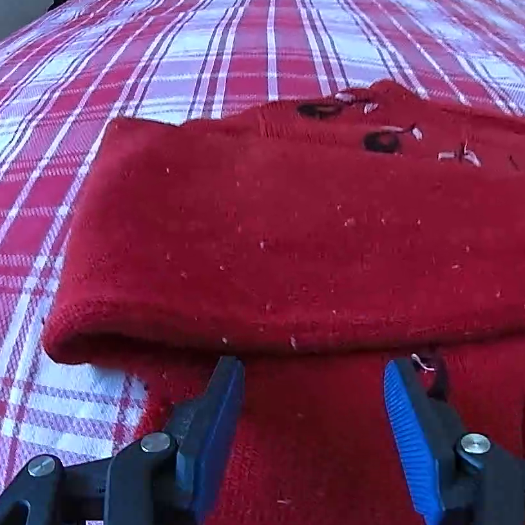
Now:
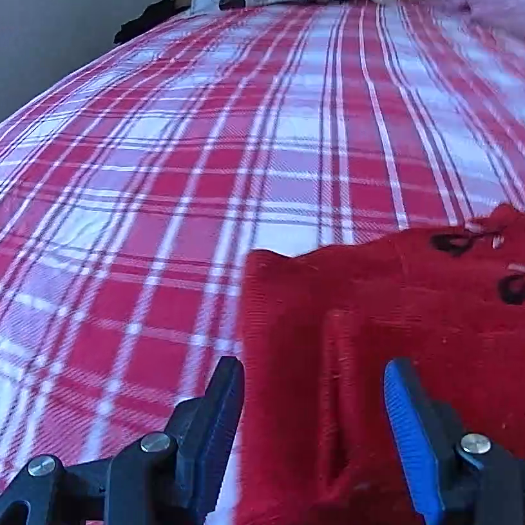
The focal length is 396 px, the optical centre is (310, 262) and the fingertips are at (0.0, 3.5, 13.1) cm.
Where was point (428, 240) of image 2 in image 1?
[295, 109]
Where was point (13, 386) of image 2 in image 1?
out of view
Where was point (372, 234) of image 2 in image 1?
[240, 110]
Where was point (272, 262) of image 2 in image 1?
[123, 124]
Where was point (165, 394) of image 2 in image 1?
[28, 258]
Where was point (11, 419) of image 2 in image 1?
out of view
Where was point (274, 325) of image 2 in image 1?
[119, 176]
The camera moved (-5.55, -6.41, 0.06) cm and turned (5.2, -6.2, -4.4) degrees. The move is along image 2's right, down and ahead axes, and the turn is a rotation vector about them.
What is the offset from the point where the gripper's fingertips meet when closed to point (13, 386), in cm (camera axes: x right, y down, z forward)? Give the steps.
Same point in image 1: out of view, so can't triangulate
Estimated depth ≈ 17.2 cm
Right of the camera ≈ -17.1 cm
Down from the camera ≈ 7.2 cm
From the fingertips = (right, down, depth) - fingertips = (-17.1, 7.2, 17.2) - (0.0, 3.5, 13.1) = (-17.1, 3.7, 4.1) cm
Between the fingers? no
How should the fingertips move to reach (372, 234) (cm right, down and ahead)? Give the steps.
Same point in image 1: (240, 110)
Lens distortion: too large to triangulate
Estimated depth ≈ 27.0 cm
Right of the camera = (x - centre x) · depth / focal length = (372 - 310) · 27.0 / 396 = 4.2 cm
Down from the camera = (y - centre y) · depth / focal length = (234 - 262) · 27.0 / 396 = -1.9 cm
From the fingertips = (right, down, depth) - fingertips = (4.2, -1.9, 27.0) - (0.0, 3.5, 13.1) = (4.2, -5.4, 13.9) cm
Between the fingers? no
